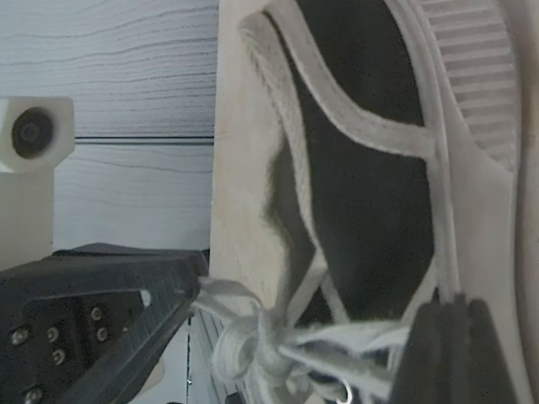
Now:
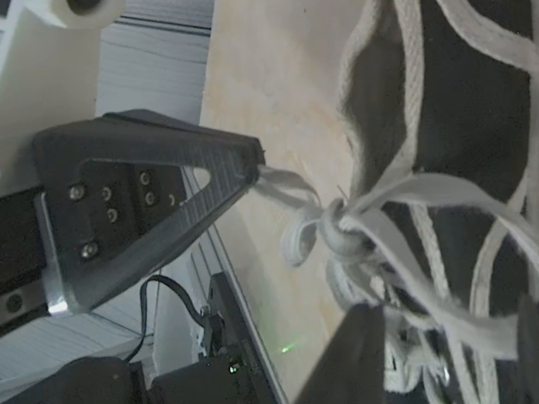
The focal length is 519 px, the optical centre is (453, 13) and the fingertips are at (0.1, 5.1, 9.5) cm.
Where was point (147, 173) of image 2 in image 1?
[99, 307]
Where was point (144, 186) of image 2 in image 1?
[96, 321]
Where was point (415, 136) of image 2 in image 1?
[315, 236]
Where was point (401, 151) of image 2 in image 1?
[317, 251]
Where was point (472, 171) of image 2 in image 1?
[384, 263]
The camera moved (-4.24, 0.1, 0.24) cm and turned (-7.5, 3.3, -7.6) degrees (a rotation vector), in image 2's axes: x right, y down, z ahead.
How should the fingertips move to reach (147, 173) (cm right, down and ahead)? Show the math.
Match in image 1: (99, 307)
Lens distortion: small
Without the rotation = (99, 307) rotated by (7.5, -3.3, 7.6) degrees = (44, 184)
Shift in x = 44 - 147 = -103 px
Pixels from centre = 44 - 453 = -409 px
Depth = (focal length · move right - pixels from centre · move ahead) / shift = (519 · (-4.24) - (-409) · 0.24) / (-103) = (-2200.56 - (-98.16)) / (-103) = -2102.4 / (-103) = 20.4 cm
Right of the camera ≈ -12.0 cm
Down from the camera ≈ 5.8 cm
Offset = (right, down, depth) - fingertips = (-12.0, 5.8, 20.4) - (0.1, 5.1, 9.5) = (-12.1, 0.7, 10.9) cm
Would closing now pinch that exact spot? no
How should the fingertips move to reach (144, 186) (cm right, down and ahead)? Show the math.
Match in image 1: (96, 321)
Lens distortion: small
Without the rotation = (96, 321) rotated by (7.5, -3.3, 7.6) degrees = (41, 197)
Shift in x = 41 - 144 = -103 px
Pixels from centre = 41 - 453 = -412 px
Depth = (focal length · move right - pixels from centre · move ahead) / shift = (519 · (-4.24) - (-412) · 0.24) / (-103) = (-2200.56 - (-98.88)) / (-103) = -2101.68 / (-103) = 20.4 cm
Right of the camera ≈ -12.1 cm
Down from the camera ≈ 6.3 cm
Offset = (right, down, depth) - fingertips = (-12.1, 6.3, 20.4) - (0.1, 5.1, 9.5) = (-12.2, 1.2, 10.9) cm
Would closing now pinch that exact spot? no
